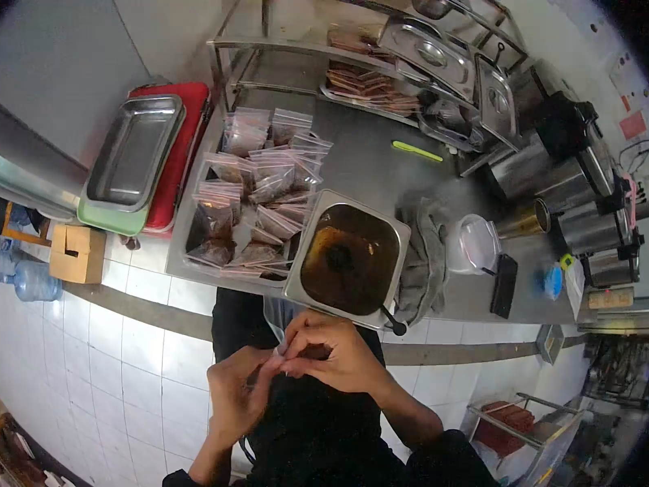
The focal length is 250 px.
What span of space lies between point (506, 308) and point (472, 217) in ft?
0.938

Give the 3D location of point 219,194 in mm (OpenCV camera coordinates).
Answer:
(-163, -78, 362)

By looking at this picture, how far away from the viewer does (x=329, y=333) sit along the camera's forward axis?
0.830 feet

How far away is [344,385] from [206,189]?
34.3 centimetres

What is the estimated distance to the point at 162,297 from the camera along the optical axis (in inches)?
42.35

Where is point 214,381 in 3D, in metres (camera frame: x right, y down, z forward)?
(-0.115, 0.148, 0.219)

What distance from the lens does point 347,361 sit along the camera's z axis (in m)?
0.243

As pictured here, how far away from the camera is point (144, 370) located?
39.79 inches

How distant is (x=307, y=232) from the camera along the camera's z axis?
0.355 meters

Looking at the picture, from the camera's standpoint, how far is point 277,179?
416mm

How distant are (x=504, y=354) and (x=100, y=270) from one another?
2.614 metres

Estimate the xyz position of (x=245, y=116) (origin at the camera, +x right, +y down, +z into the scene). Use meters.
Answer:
(-0.144, -0.241, 0.409)

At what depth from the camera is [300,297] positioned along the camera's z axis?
0.338 metres

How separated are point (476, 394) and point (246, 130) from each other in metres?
1.802

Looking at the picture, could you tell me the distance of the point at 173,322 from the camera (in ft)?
3.536

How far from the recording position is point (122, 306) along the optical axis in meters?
1.037
